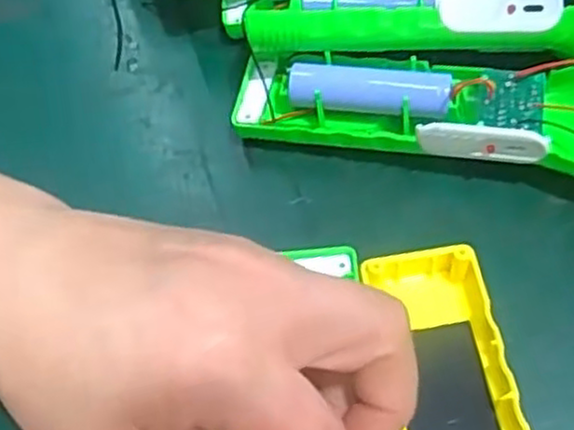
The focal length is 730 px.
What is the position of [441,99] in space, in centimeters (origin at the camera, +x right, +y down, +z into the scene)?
(6.1, -4.6, 28.8)

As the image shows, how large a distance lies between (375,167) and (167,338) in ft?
0.534

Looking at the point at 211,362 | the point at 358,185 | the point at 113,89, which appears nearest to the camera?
the point at 211,362

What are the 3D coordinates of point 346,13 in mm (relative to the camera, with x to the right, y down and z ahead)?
(23, -80, 290)

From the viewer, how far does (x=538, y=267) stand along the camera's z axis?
283 mm

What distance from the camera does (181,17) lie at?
1.197 feet

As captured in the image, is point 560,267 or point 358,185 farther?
point 358,185

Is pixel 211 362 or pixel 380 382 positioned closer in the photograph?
pixel 211 362

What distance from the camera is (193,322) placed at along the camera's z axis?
0.562ft

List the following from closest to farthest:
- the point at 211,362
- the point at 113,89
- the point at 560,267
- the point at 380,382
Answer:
the point at 211,362 → the point at 380,382 → the point at 560,267 → the point at 113,89

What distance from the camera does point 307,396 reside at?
7.01 inches

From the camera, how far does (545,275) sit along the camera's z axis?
281 millimetres

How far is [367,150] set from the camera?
1.010 ft

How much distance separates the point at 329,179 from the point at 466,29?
0.274 ft

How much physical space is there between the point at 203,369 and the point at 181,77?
0.675ft

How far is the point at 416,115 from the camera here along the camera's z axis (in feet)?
0.956

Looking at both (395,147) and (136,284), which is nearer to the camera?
(136,284)

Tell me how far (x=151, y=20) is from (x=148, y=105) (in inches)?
2.12

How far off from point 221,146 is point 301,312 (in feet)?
0.501

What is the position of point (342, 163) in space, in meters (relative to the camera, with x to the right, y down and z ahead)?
(0.024, -0.022, 0.314)

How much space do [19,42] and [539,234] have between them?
0.261 m

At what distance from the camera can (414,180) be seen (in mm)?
307

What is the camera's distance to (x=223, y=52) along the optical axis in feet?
1.149
